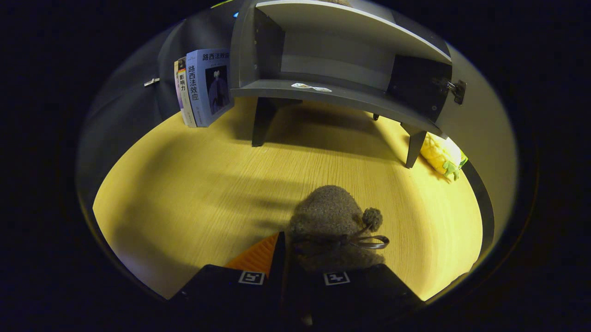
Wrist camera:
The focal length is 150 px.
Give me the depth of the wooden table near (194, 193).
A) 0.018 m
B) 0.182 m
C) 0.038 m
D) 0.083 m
B
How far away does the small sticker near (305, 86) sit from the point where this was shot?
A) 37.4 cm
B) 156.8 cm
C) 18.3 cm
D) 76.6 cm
C
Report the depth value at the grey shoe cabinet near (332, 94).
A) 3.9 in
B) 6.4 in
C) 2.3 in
B
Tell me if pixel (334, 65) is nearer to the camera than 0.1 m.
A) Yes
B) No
B
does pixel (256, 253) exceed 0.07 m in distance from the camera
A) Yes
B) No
A
